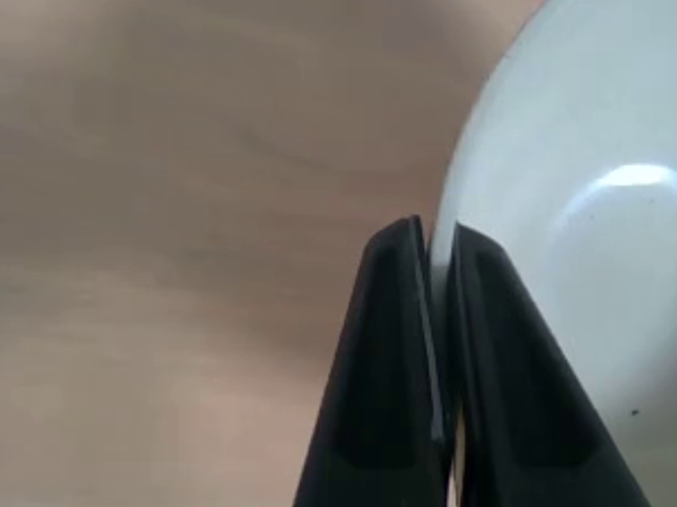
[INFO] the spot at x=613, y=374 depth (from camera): 16.4 centimeters
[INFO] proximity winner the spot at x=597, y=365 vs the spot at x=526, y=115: the spot at x=526, y=115
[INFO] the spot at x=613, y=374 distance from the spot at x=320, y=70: 10.8 centimeters
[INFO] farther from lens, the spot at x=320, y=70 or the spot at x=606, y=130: the spot at x=320, y=70
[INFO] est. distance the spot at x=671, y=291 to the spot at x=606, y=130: 4.2 centimeters
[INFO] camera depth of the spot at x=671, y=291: 16.5 centimeters
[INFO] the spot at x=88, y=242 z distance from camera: 16.0 centimeters
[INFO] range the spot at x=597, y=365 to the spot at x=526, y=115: 6.2 centimeters
